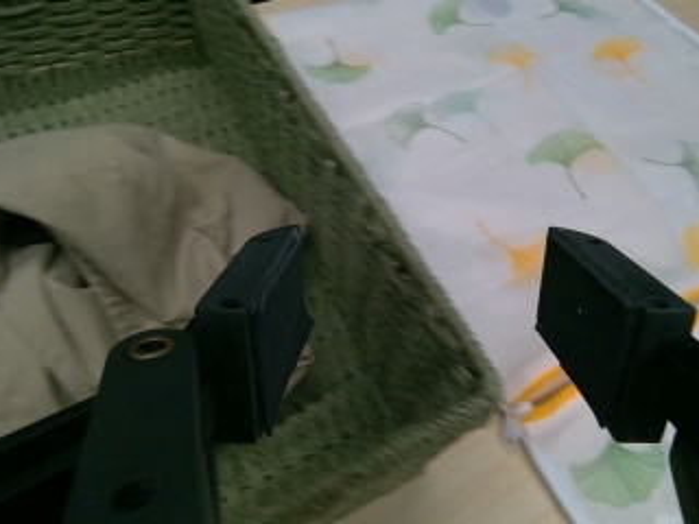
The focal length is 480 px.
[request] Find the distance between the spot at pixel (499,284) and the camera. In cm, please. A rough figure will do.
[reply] Close to 29 centimetres.
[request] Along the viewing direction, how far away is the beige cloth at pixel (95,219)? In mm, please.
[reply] The camera is 231 millimetres from the beige cloth at pixel (95,219).
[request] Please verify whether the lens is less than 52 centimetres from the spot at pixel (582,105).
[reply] yes
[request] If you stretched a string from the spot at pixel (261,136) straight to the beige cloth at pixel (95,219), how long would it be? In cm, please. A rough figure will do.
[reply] Straight line: 11 centimetres.
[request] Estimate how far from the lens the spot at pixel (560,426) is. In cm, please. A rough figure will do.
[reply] That's 24 centimetres.
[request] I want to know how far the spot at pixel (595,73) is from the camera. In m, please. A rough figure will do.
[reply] Close to 0.41 metres.
